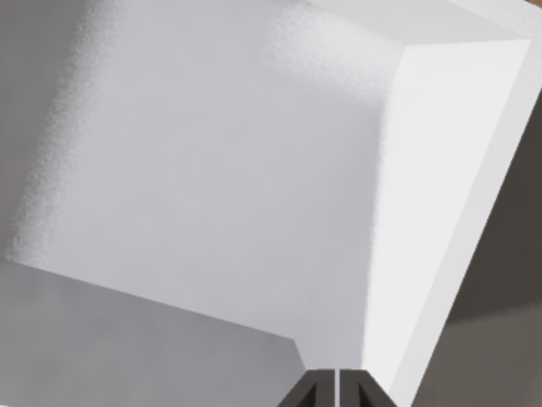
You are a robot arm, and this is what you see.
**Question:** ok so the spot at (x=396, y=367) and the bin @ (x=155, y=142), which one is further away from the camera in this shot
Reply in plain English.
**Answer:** I'd go with the bin @ (x=155, y=142).

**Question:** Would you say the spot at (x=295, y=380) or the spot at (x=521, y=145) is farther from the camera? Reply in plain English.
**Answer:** The spot at (x=521, y=145) is the farther one.

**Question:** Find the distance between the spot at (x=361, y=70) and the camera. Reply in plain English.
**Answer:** About 0.224 m.

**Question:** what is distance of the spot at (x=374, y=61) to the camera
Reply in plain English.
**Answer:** Around 0.224 m.

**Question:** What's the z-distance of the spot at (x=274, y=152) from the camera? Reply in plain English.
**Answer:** Roughly 0.226 m from the viewpoint.

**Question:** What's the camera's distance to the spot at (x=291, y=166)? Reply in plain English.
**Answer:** 0.228 m or so.

